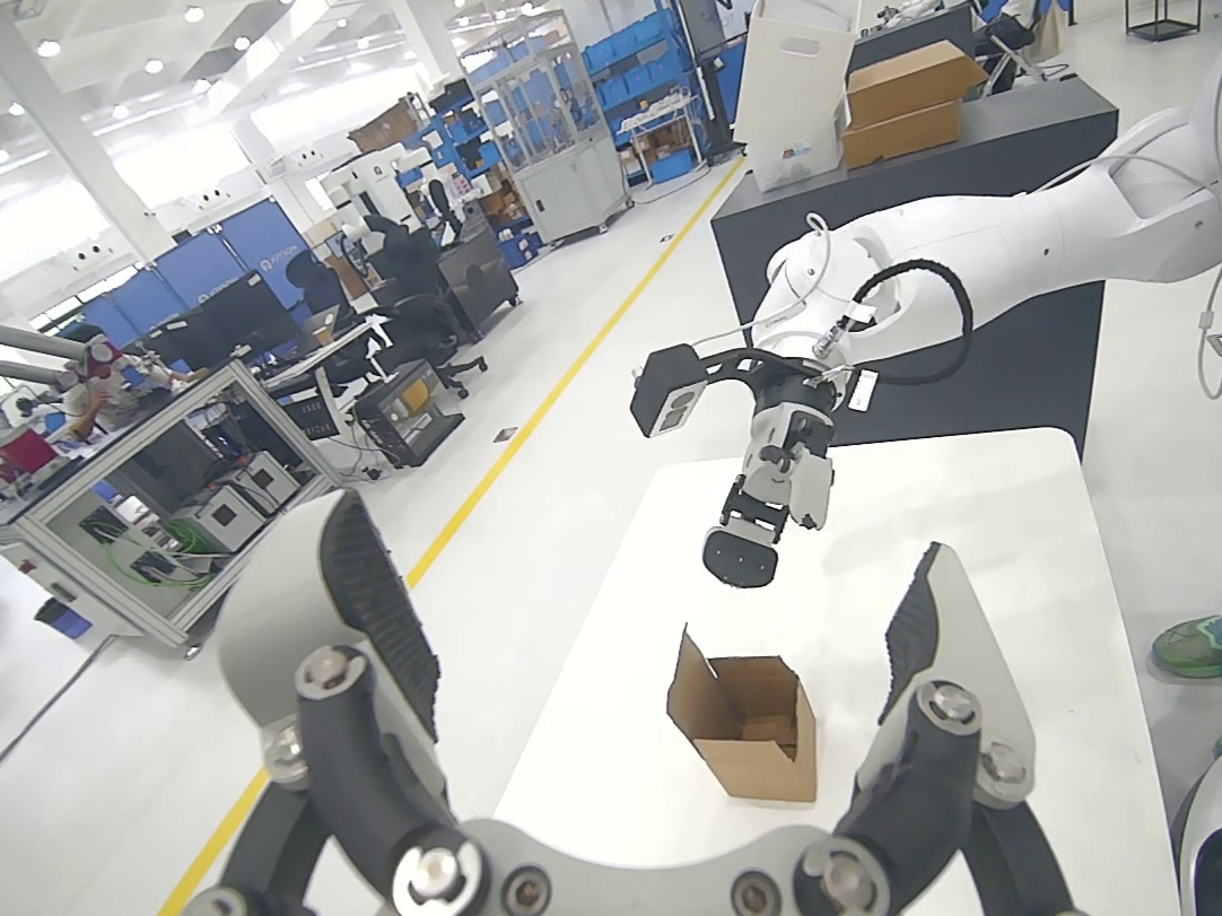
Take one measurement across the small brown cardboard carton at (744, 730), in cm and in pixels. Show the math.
Actual size ~ 13.2 cm
Edges: (729, 794), (763, 656)
Apparent size = sqrt((763 - 729)**2 + (794 - 656)**2) = 142 px
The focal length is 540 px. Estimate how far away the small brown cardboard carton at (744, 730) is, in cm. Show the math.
Depth = focal length * actual size / apparent size = 540 * 13.2 / 142 = 50.2 cm
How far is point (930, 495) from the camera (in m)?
0.679
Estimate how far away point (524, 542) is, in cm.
214.6
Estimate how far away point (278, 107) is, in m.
6.151
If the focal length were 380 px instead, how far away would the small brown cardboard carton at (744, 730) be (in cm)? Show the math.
Depth = focal length * actual size / apparent size = 380 * 13.2 / 142 = 35.3 cm
